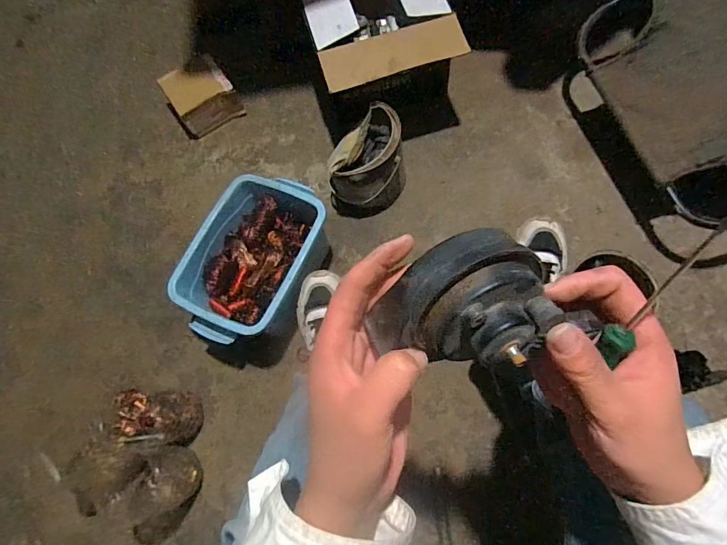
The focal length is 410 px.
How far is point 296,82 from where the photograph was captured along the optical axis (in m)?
0.987

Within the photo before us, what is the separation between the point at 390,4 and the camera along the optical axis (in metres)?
0.819

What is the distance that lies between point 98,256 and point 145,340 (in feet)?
0.779

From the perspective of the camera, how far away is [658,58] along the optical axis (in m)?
0.725

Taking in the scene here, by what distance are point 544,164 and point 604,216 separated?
0.163 meters

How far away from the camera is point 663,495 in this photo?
21.4 centimetres

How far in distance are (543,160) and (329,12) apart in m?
0.523

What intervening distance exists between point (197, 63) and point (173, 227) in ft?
1.213

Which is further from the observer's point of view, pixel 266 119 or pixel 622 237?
pixel 266 119

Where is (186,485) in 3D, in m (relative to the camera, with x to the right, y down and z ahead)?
(-0.301, 0.363, 0.742)

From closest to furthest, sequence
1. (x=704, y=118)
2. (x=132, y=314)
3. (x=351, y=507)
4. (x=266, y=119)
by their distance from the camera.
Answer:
1. (x=351, y=507)
2. (x=704, y=118)
3. (x=132, y=314)
4. (x=266, y=119)

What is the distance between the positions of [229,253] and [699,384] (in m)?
0.854

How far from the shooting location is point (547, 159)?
86.3 centimetres

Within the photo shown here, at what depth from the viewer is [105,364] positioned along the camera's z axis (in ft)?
2.830

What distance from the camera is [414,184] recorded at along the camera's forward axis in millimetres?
896

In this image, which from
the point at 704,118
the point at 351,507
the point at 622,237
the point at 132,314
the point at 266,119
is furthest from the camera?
the point at 266,119

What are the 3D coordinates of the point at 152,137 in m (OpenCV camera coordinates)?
(-0.499, -0.325, 1.017)

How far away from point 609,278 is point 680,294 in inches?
27.01

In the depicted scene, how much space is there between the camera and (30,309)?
933 mm

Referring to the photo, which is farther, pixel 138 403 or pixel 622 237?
pixel 622 237

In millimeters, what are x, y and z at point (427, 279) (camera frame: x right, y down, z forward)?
(33, 3, 207)

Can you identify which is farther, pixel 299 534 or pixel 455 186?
pixel 455 186

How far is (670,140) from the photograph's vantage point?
69.2 centimetres
